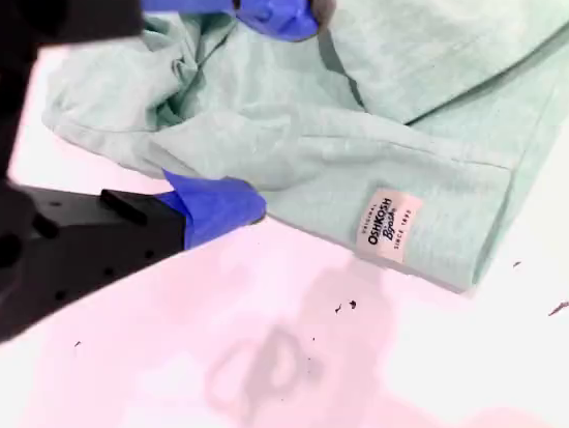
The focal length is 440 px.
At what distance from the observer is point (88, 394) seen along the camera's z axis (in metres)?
0.248

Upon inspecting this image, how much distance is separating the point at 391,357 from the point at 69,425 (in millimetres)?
197

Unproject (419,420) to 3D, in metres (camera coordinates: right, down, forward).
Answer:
(0.044, 0.074, 0.146)

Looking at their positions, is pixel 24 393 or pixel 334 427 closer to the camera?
pixel 334 427

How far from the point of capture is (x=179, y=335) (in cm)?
21.4

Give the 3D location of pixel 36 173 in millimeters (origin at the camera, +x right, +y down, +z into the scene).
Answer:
(-151, -27, 284)

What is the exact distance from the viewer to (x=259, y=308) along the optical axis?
0.188 meters

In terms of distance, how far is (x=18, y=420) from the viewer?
282 millimetres

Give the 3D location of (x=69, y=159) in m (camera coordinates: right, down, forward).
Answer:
(-0.123, -0.035, 0.265)

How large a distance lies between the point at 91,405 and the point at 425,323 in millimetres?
192

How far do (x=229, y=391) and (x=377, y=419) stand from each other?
68mm

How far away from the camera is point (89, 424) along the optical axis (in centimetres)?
24.4

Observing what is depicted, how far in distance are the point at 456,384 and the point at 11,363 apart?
0.898 ft

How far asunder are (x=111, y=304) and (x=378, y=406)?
0.155 m

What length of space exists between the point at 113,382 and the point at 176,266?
7.9 cm

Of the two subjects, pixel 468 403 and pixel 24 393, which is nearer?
pixel 468 403

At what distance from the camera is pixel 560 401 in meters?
0.124

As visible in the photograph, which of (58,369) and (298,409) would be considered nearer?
(298,409)

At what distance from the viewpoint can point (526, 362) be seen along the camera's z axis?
129 millimetres

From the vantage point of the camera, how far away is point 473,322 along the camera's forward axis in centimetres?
13.8

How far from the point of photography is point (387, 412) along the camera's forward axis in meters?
0.152
